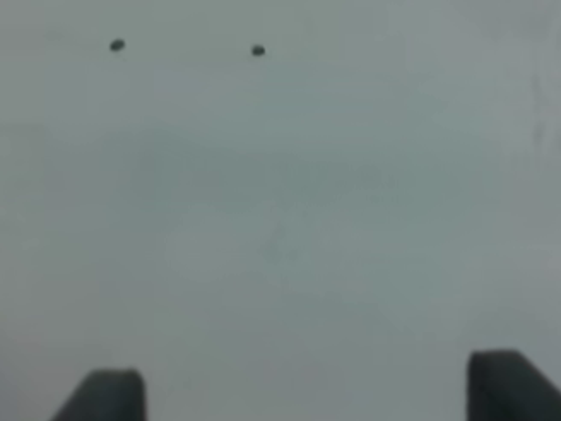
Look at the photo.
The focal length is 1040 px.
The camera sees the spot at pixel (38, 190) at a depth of 447 millimeters.
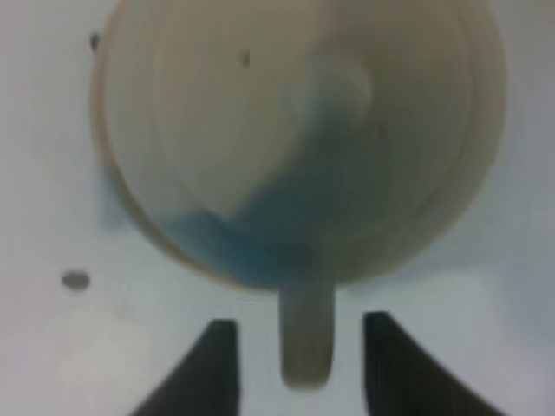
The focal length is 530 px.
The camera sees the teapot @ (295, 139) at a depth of 165 millimeters.
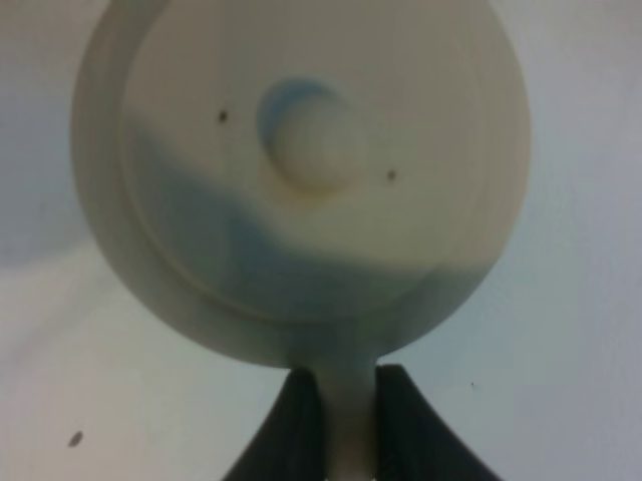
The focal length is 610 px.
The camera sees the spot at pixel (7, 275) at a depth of 198 millimeters.
